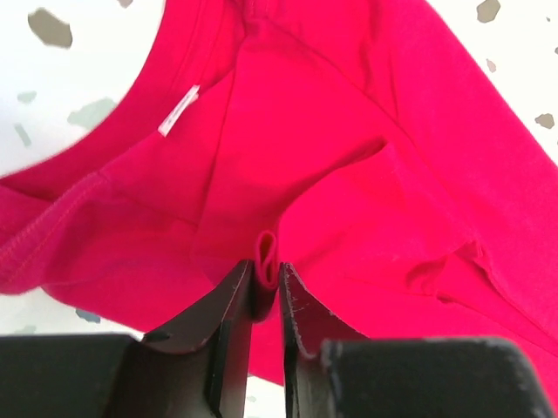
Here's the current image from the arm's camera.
Sighting down the gripper, is the red cloth located at (345,130) within 0.02 m of that line? No.
Please estimate how far the red cloth located at (345,130) lies ahead of the gripper tips along its pointing axis. Give it in metres. 0.084
